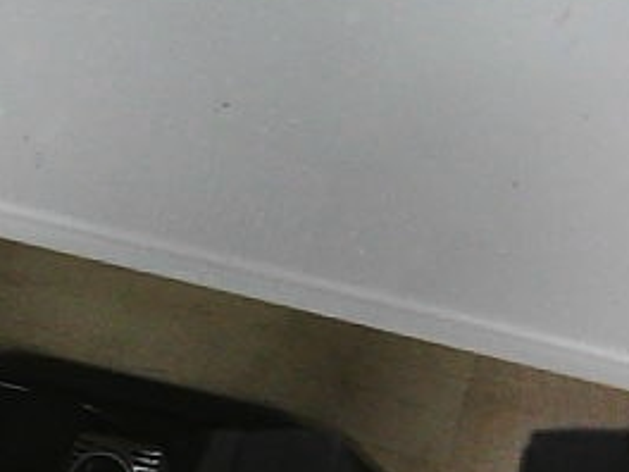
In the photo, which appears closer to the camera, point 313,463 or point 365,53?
point 313,463

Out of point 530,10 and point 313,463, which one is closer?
point 313,463

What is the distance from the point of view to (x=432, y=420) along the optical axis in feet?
3.60

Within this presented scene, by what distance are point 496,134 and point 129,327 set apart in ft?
2.77

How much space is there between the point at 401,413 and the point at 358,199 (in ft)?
2.58

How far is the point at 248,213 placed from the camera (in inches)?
13.51

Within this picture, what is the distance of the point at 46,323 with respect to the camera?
1151 mm

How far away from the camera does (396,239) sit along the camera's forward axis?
33.8 centimetres

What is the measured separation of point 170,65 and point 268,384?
0.80 m

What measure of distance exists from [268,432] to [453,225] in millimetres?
234

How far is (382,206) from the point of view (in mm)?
339

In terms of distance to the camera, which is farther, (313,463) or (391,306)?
(391,306)

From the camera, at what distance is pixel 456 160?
33.7 cm

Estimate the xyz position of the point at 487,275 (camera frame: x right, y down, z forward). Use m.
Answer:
(0.050, 0.011, 0.334)

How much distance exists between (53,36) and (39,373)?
31.59 inches

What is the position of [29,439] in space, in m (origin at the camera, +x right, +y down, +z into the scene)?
(-0.247, 0.178, 1.060)

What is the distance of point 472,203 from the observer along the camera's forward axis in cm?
33.5

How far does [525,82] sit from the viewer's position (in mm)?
336

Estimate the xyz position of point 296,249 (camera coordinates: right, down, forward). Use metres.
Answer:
(-0.005, 0.004, 0.342)

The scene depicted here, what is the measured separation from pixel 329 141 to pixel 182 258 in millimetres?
55

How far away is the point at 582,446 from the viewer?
0.10 m
